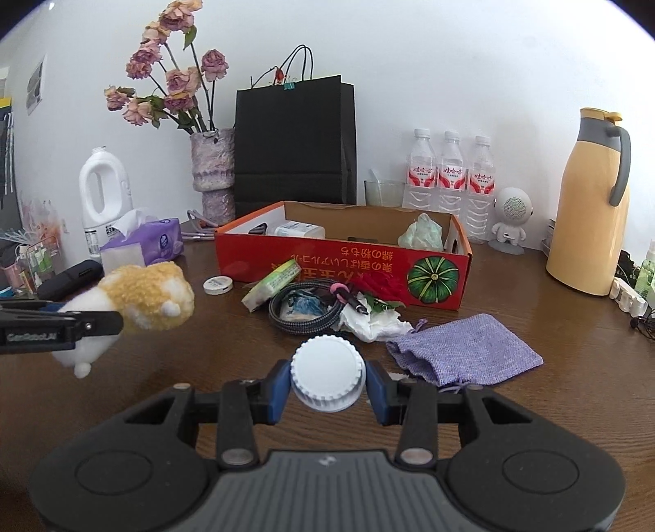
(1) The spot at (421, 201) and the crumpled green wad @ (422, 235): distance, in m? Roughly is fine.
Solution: about 0.16 m
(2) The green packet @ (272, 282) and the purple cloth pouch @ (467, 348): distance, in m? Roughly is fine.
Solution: about 0.21 m
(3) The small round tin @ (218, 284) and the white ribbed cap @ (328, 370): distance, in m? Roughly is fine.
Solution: about 0.30 m
